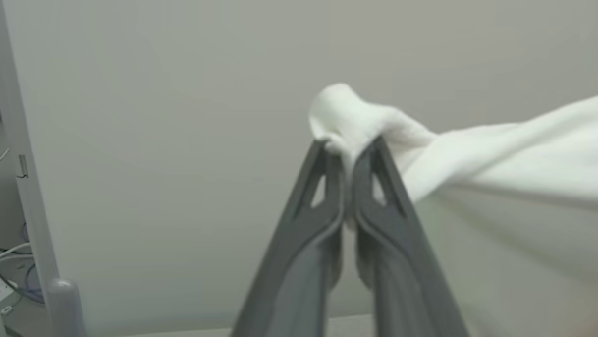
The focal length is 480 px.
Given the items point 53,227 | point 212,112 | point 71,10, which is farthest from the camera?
point 53,227

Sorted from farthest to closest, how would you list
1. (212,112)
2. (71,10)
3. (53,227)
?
1. (53,227)
2. (212,112)
3. (71,10)

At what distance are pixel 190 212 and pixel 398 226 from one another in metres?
0.644

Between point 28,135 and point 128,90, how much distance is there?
14.6 cm

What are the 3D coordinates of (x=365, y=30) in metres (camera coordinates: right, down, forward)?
(0.082, -0.170, 0.575)

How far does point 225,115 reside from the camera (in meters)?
0.624

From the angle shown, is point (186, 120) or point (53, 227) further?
point (53, 227)

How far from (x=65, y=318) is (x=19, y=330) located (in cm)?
28.3

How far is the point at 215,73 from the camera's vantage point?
0.594 metres

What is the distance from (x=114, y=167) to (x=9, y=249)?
26.99 inches

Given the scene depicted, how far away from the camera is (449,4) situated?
0.562 m

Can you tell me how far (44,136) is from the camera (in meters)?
0.629

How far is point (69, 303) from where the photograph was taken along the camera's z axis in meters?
0.766

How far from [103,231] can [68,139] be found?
14.9 cm

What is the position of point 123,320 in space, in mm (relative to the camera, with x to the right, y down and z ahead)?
(-276, 237, 801)

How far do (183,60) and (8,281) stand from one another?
0.778 metres

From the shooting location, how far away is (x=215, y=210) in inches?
27.58

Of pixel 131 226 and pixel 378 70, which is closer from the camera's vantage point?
pixel 378 70

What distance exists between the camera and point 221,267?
2.473ft

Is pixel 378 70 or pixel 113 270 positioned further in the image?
pixel 113 270

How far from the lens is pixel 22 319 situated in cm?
100.6

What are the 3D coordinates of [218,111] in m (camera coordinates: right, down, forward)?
(-0.103, -0.075, 0.621)

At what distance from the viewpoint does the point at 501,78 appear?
61.7cm
